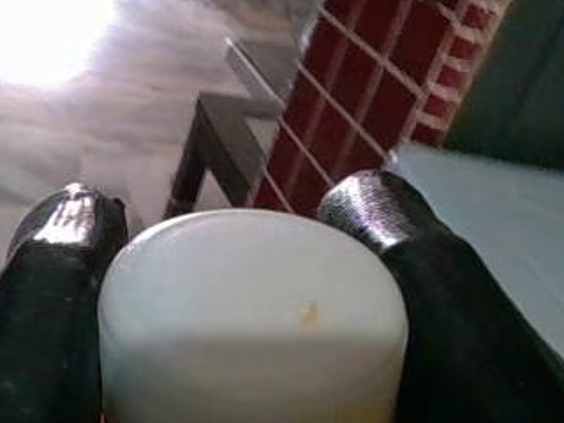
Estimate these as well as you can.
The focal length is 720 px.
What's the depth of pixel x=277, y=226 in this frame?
~75 mm.
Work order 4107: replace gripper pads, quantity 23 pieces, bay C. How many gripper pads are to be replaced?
The work order calls for 23 gripper pads.
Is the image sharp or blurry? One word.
Blurry
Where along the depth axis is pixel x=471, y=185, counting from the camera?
~396 mm.
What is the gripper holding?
A white, rounded object
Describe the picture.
Two black gripper fingers are on either side of a white rounded object, with a red brick-patterned surface and a dark angular frame behind.
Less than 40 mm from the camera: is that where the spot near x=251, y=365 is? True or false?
False.
